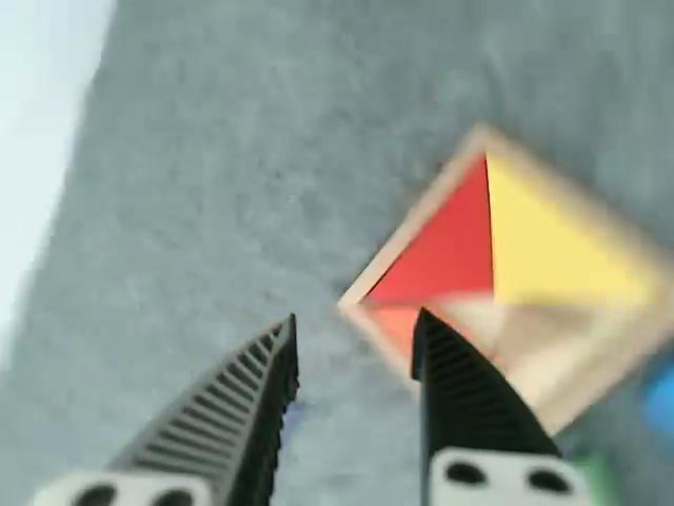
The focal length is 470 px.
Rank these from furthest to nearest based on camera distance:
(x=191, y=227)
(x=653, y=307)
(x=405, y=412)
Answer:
(x=191, y=227) → (x=405, y=412) → (x=653, y=307)

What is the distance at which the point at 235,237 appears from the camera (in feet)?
1.021

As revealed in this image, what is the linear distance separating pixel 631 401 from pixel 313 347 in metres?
0.166

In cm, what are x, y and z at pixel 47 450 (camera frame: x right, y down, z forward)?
(-23.8, 16.3, 39.4)

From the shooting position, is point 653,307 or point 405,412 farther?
point 405,412

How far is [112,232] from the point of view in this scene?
35.7 centimetres

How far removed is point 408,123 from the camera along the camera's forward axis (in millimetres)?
261

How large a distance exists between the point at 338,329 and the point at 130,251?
17.4 centimetres

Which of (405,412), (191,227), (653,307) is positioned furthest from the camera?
(191,227)

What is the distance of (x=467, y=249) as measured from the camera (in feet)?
0.809

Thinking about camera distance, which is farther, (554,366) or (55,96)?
(55,96)

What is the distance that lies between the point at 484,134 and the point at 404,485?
0.195 m

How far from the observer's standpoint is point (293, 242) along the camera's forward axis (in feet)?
0.963

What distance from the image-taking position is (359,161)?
0.274 metres

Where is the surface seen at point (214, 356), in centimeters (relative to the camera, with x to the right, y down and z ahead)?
(-8.1, 6.9, 31.9)

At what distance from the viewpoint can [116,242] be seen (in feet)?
1.167

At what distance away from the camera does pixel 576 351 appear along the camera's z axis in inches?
9.08

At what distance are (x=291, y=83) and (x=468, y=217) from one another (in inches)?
5.33

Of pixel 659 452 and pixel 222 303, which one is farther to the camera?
pixel 222 303

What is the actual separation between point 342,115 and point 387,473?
0.678 feet

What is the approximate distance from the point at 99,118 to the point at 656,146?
35.7 cm

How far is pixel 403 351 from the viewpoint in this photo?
26.5 centimetres

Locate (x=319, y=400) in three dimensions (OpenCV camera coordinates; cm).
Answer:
(-1.0, 8.8, 28.8)
